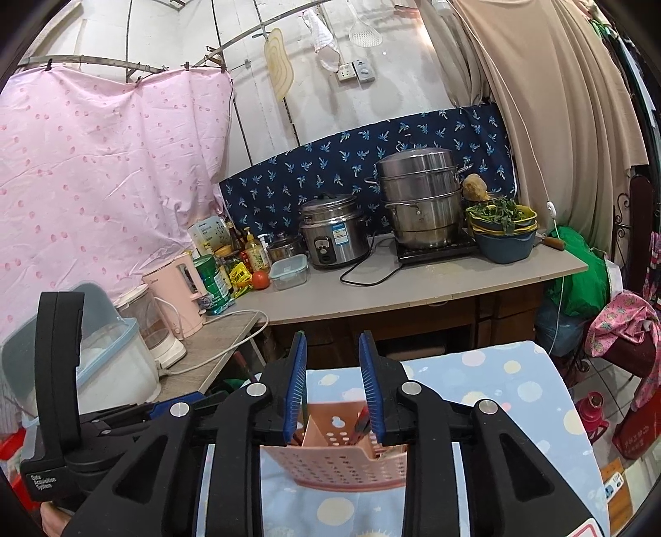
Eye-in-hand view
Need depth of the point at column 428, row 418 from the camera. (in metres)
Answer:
Looks like 0.062 m.
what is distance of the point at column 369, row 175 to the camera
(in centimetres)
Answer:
The depth is 108.3 cm.
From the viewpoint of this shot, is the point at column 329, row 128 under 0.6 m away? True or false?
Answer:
False
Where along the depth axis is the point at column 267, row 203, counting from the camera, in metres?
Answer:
Estimated at 1.247 m.
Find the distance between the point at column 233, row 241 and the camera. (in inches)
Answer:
Depth: 46.0 in.
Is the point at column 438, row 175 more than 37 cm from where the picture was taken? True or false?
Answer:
True
